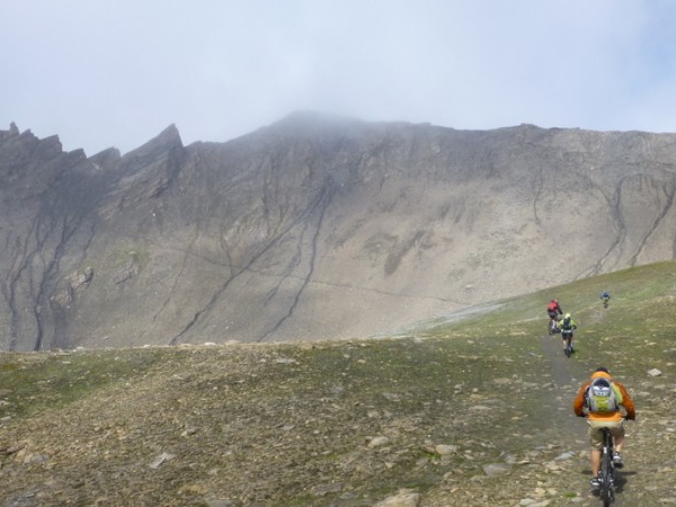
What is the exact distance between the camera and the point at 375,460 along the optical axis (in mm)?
14339

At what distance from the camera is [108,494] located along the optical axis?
13735 millimetres

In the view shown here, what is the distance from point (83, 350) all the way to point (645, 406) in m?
21.3

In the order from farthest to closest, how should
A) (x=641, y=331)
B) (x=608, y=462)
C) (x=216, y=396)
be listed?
(x=641, y=331)
(x=216, y=396)
(x=608, y=462)

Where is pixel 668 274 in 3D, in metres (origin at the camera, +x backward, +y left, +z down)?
(-63.60, -33.27, 2.11)

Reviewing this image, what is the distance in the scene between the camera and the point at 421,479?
13.1 meters

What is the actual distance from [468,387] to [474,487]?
8.94m

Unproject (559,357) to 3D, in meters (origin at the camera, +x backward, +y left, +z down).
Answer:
(-27.40, -9.57, 4.51)

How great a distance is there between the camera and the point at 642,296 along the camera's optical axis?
54.0 metres

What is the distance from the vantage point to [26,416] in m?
19.1

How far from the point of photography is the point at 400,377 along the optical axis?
22.0 m

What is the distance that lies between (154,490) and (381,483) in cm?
486

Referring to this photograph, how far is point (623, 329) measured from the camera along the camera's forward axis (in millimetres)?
31773

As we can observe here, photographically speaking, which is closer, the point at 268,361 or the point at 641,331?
the point at 268,361

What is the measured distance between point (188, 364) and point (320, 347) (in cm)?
502

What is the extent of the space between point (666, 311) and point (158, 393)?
26.8m

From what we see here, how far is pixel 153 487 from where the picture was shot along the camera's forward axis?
13.9m

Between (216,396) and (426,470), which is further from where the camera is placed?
(216,396)

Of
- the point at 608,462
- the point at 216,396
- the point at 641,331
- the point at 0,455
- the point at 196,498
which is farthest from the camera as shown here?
the point at 641,331

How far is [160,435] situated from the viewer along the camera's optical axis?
16889 mm

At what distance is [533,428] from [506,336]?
17.0 metres

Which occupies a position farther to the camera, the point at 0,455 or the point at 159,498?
the point at 0,455

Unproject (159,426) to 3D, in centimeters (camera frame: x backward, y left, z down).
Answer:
(-1753, 489, 474)
